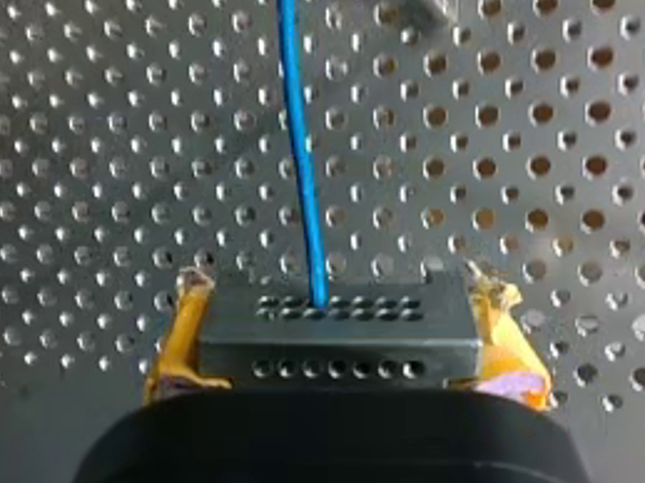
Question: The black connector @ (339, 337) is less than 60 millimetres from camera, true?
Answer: No.

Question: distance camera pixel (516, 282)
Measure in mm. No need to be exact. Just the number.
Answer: 288

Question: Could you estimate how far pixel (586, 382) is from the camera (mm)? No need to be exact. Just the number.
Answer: 284

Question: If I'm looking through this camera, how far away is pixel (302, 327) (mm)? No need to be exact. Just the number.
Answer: 113

